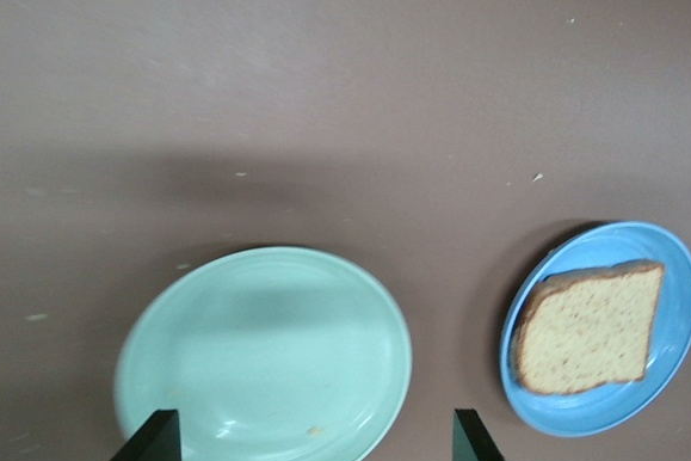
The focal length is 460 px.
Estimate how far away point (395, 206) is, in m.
0.337
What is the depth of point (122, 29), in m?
0.262
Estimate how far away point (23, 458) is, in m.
0.315
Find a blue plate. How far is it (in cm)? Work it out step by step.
Location: (604, 406)
Endpoints: (525, 421), (673, 235)
Size in pixels = √((673 − 525)² + (421 − 235)²) = 238 px
Actual size ≈ 20.4 cm
Depth = focal length × actual size / size in pixels = 460 × 20.4 / 238 = 39.4 cm
